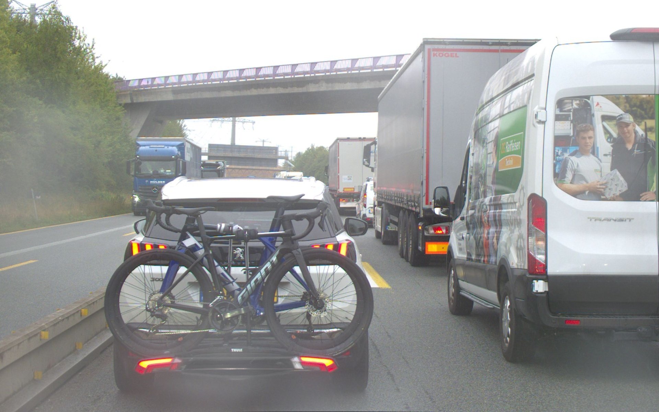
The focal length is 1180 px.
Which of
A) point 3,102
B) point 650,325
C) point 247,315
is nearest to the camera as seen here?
point 247,315

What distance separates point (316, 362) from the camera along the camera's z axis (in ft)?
23.4

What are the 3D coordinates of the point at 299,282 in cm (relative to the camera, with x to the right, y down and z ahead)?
(-17, 50, 726)

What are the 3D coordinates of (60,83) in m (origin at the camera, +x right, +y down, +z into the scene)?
(-14.57, -6.44, 64.22)

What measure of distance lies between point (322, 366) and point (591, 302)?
8.50 feet

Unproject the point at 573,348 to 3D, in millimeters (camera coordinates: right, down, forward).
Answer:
(1885, 1117, 8992)

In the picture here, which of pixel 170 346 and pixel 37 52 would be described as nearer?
pixel 170 346

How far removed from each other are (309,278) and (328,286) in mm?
518

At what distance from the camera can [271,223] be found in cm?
720

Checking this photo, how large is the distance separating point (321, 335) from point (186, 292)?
0.96 meters

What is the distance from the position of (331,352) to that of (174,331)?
3.20ft

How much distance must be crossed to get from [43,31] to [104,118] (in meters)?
7.44

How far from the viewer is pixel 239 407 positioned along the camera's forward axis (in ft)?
23.2

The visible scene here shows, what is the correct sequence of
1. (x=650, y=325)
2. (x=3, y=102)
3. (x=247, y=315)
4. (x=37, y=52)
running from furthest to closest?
1. (x=37, y=52)
2. (x=3, y=102)
3. (x=650, y=325)
4. (x=247, y=315)

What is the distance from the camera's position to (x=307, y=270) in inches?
283

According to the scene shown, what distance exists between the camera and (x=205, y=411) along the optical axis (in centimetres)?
702

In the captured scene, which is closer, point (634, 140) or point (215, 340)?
point (215, 340)

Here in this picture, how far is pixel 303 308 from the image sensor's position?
7521 mm

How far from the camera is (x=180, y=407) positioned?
23.0 ft

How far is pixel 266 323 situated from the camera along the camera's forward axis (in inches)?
283

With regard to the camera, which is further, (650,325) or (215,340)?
(650,325)

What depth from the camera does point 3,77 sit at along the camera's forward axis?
53.4 metres

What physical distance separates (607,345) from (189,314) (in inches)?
136
